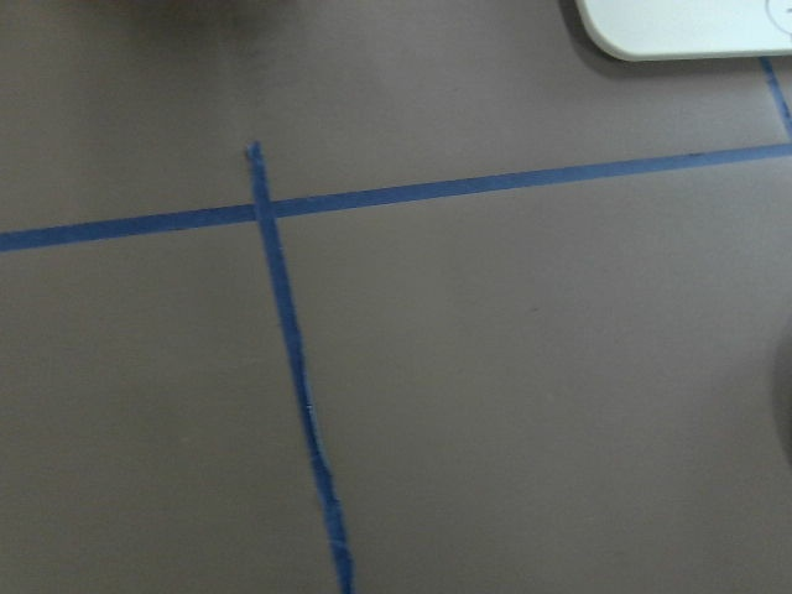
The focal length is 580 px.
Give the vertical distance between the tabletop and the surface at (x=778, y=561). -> Approximately 0.000 metres
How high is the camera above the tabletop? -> Approximately 0.312 metres
